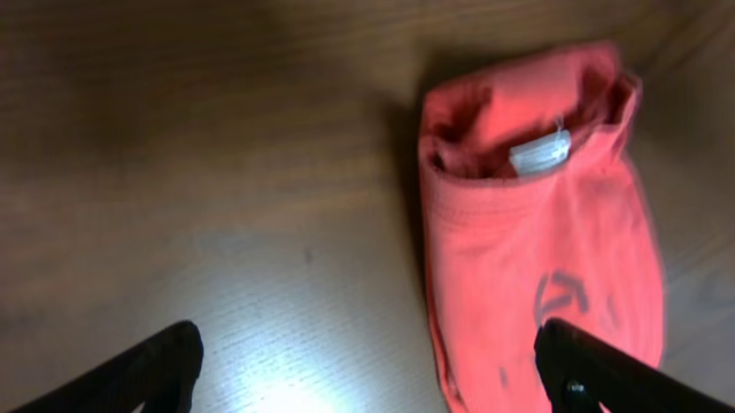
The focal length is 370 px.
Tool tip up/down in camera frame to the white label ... up
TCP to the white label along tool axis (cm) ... 9.9
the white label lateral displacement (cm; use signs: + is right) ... 8.1
